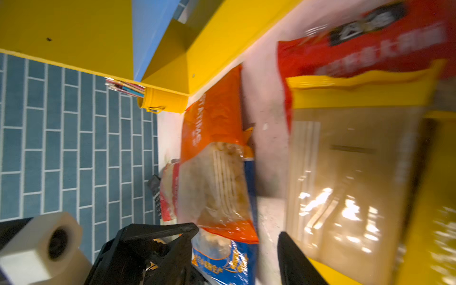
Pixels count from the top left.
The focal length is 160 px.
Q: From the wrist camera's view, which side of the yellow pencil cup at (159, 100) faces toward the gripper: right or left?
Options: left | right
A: right
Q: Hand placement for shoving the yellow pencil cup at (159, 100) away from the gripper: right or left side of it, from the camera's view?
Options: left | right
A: right
